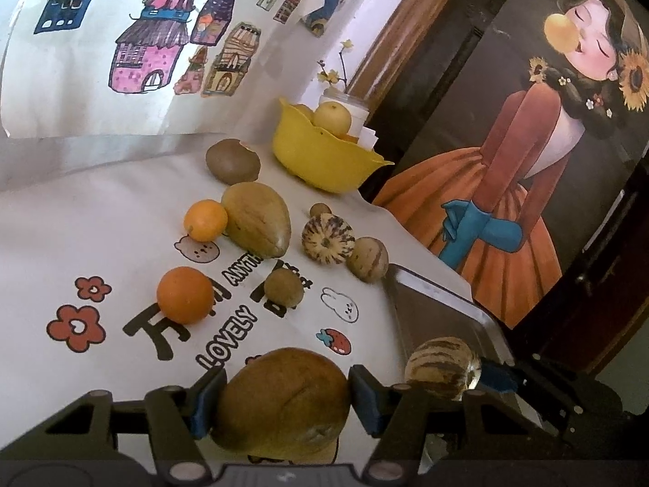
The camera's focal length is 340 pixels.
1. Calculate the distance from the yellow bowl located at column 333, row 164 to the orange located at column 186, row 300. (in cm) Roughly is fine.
Roughly 38 cm.
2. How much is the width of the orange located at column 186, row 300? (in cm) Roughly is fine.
roughly 3 cm
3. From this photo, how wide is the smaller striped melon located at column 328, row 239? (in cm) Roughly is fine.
5 cm
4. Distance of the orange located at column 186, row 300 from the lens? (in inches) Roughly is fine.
The camera is 7 in from the orange located at column 186, row 300.
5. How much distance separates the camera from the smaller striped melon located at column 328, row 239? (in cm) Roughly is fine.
It's about 32 cm away.
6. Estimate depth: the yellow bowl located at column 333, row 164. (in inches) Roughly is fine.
Around 19 in.
